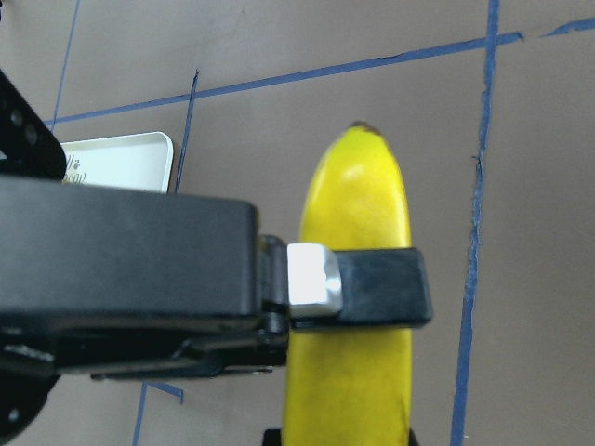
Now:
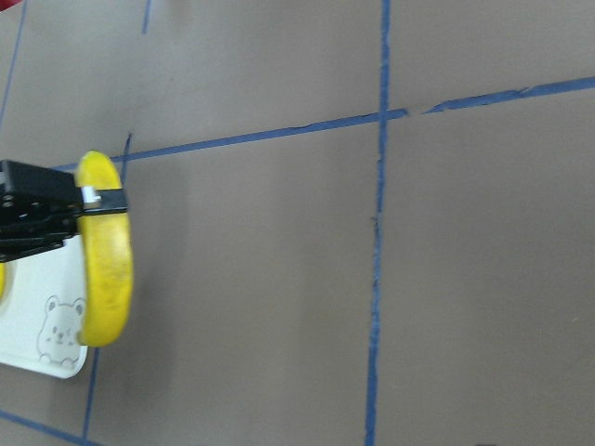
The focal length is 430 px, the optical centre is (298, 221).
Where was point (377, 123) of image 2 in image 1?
[484, 49]
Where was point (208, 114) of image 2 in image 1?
[283, 47]
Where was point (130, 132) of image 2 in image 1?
[197, 69]
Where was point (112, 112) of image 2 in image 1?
[178, 49]
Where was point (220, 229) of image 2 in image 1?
[294, 169]
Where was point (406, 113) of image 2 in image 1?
[521, 37]
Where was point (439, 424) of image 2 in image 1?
[545, 384]
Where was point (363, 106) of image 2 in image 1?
[466, 31]
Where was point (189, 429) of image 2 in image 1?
[256, 374]
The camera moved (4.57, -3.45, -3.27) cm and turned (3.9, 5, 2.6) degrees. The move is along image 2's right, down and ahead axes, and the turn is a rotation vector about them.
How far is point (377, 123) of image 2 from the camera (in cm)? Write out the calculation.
In image 1: (484, 49)
Lens distortion: small
With the camera's turn undone = (484, 49) rotated by (-3.9, -5, -2.6) degrees = (430, 80)
Shift in x = 430 - 377 = 53 px
Pixels from centre = 430 - 298 = 132 px
Depth = (focal length · move right - pixels from centre · move ahead) / shift = (430 · 4.57 - 132 · (-3.27)) / 53 = (1965.1 - (-431.64)) / 53 = 2396.74 / 53 = 45.2 cm
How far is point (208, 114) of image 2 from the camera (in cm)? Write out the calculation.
In image 1: (283, 47)
Lens distortion: small
With the camera's turn undone = (283, 47) rotated by (-3.9, -5, -2.6) degrees = (239, 81)
Shift in y = 81 - 114 = -33 px
Pixels from centre = 81 - 221 = -140 px
Depth = (focal length · move down - pixels from centre · move ahead) / shift = (430 · (-3.45) - (-140) · (-3.27)) / (-33) = (-1483.5 - 457.8) / (-33) = -1941.3 / (-33) = 58.8 cm
